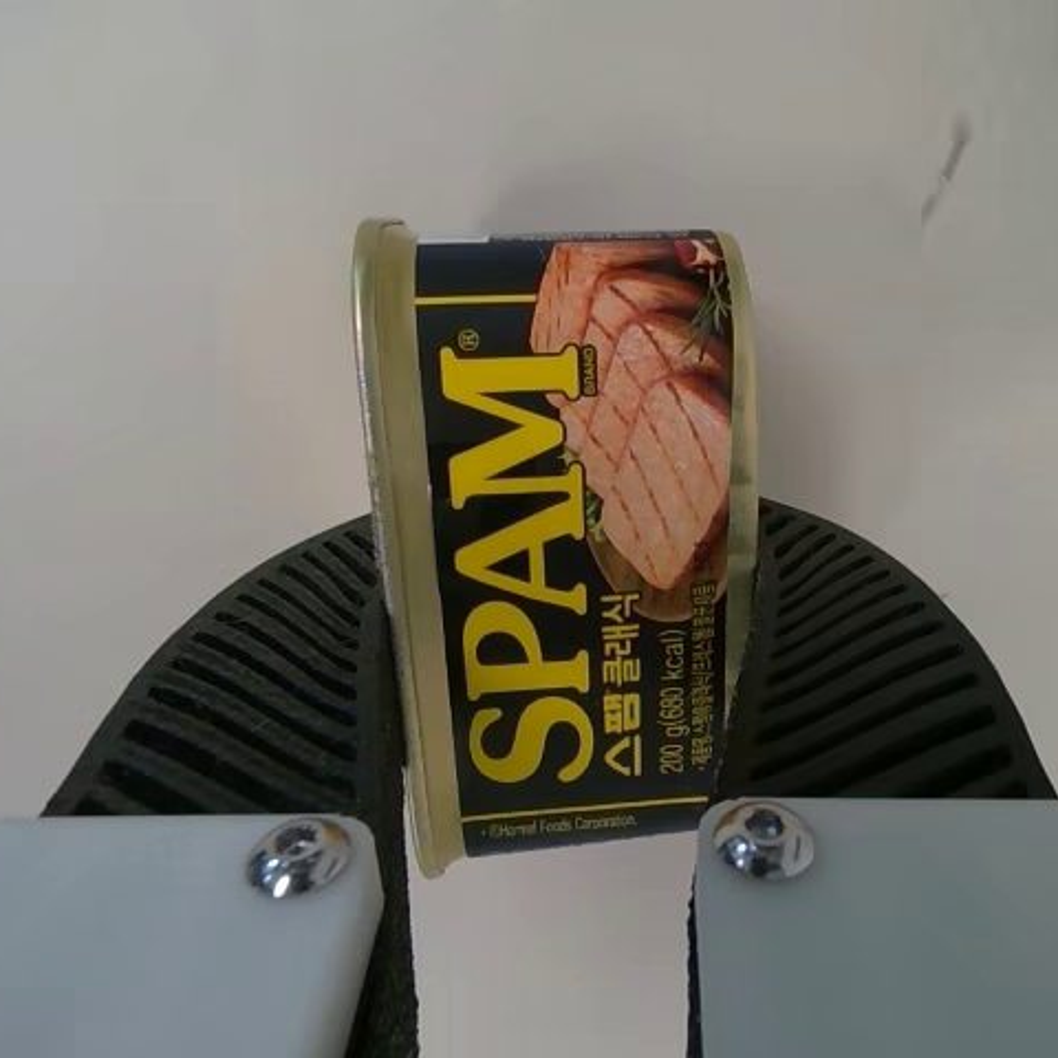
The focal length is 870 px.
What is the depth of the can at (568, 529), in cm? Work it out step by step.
Actual span ≈ 7.6 cm
Edge pixels: (545, 235), (594, 840)
Apparent span = sqrt((594 - 545)^2 + (840 - 235)^2) = 607 px
Distance from the camera = focal length * actual span / apparent span = 870 * 7.6 / 607 = 10.9 cm
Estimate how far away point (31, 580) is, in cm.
17.2
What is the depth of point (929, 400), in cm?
18.5
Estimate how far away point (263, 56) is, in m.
0.15
